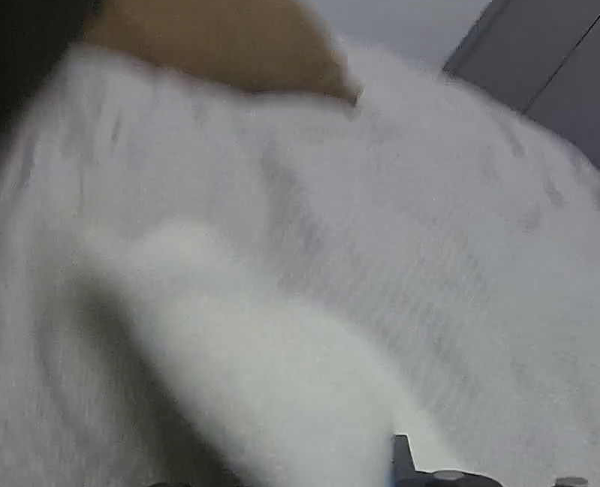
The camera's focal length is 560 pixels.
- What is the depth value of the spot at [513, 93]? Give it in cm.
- about 165.7 centimeters
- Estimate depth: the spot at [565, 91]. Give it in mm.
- about 1474 millimeters
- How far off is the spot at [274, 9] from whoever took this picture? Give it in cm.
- about 42.8 centimeters
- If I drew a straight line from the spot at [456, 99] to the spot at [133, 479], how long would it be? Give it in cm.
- about 64.1 centimeters
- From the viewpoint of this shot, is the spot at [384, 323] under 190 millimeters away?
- no
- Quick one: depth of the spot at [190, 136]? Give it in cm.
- about 31.8 centimeters
